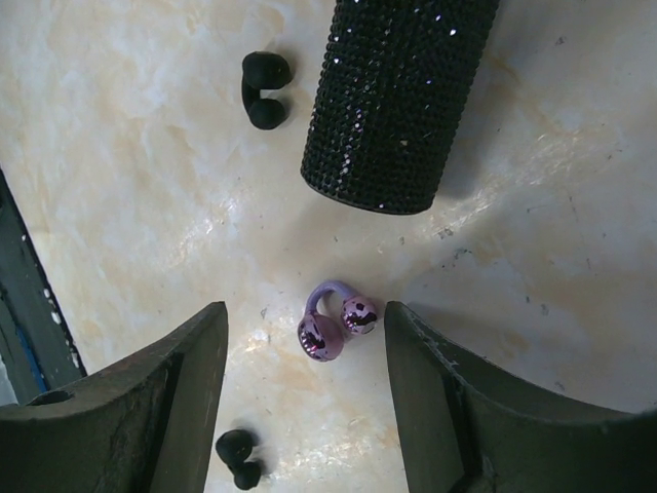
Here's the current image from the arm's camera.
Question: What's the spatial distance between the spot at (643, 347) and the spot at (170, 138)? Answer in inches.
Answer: 7.6 inches.

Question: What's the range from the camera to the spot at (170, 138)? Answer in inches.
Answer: 8.0 inches.

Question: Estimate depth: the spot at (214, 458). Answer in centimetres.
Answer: 22.6 centimetres.

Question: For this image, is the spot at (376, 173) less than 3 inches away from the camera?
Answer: No.

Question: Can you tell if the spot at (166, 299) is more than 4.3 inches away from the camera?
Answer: Yes.

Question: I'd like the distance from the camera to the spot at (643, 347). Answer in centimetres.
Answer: 11.4 centimetres.

